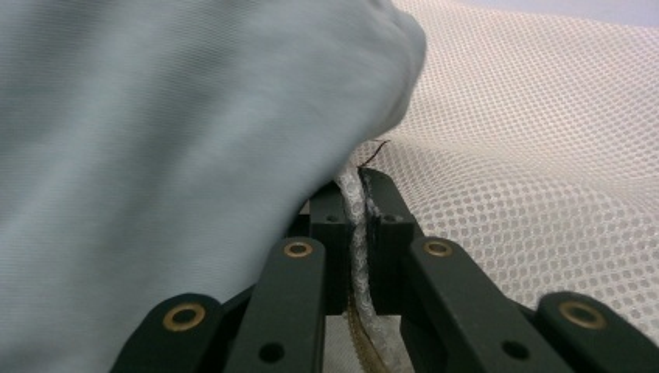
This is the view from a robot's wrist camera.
i need the depth for the spot at pixel (575, 342) ~51 millimeters
i need the depth for the spot at pixel (263, 81) ~118 millimeters
i need the depth for the spot at pixel (467, 165) ~166 millimeters
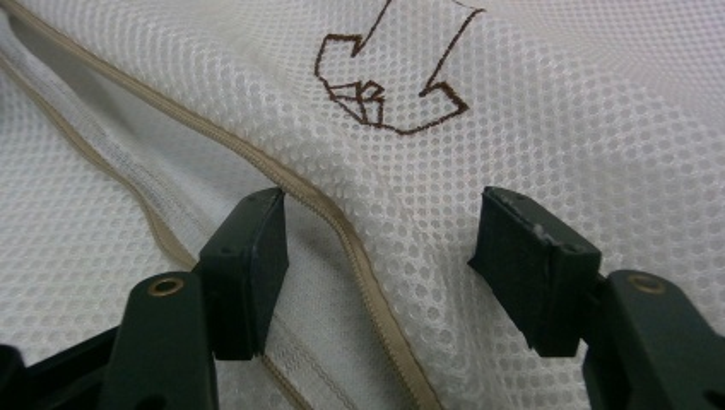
i need the depth for the spot at pixel (592, 322) ~69 millimeters
i need the depth for the spot at pixel (565, 195) ~111 millimeters
i need the depth for the spot at pixel (310, 74) ~166 millimeters
